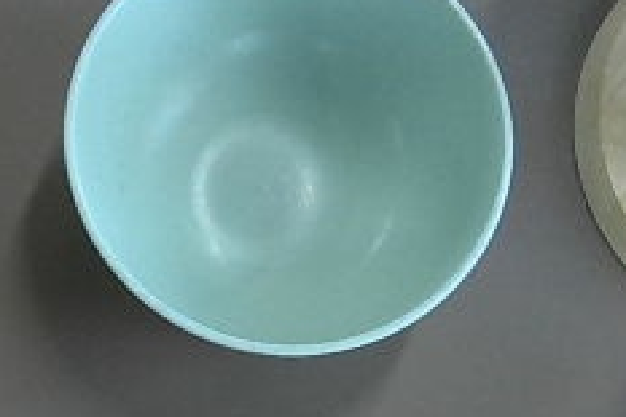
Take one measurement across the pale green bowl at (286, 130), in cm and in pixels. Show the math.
Actual size ~ 13.3 cm
Edge pixels: (65, 139), (511, 139)
Size in the image = 511 - 65 = 446 px
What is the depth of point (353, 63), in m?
0.404
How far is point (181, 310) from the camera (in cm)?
36.7
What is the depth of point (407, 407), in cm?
41.7
